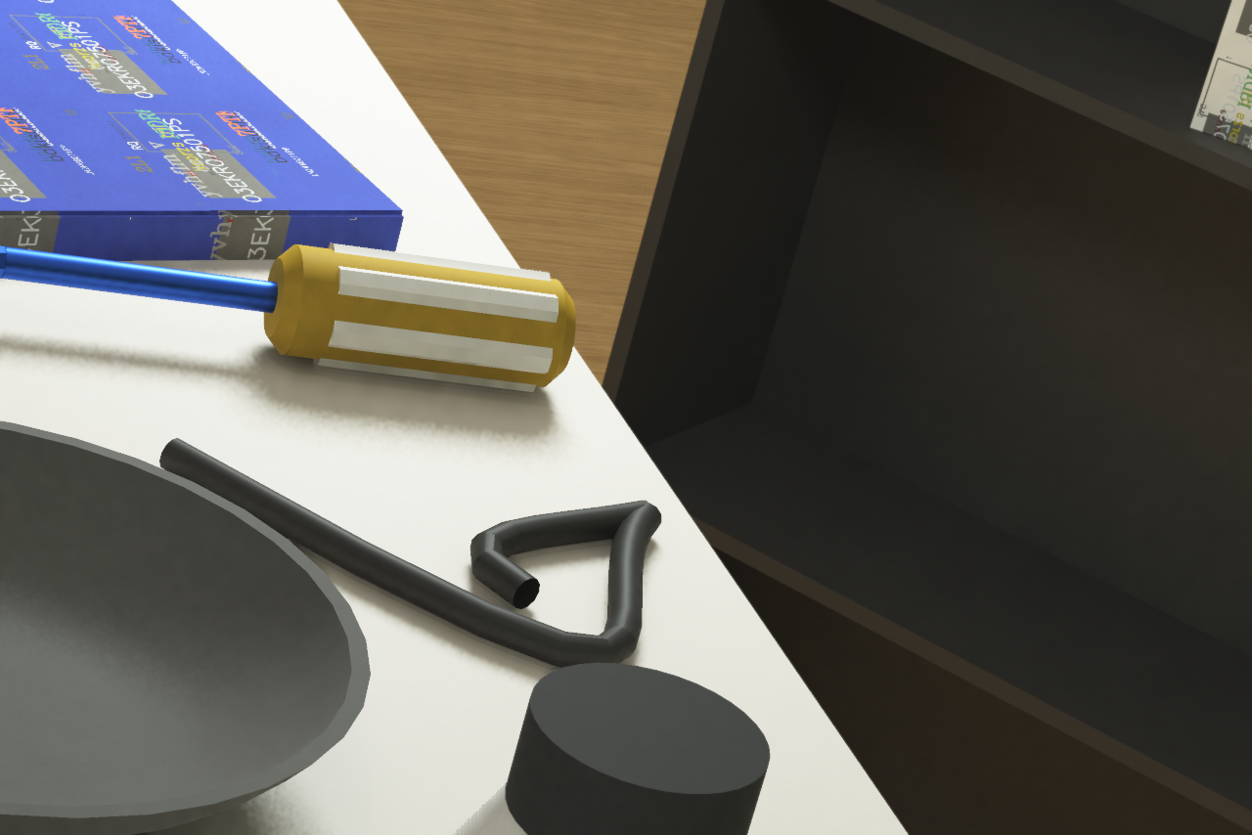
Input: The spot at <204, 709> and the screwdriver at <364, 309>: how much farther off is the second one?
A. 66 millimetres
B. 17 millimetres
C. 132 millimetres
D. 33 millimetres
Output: C
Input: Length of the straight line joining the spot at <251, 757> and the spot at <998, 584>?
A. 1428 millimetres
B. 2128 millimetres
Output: A
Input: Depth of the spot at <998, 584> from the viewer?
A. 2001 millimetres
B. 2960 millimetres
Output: A
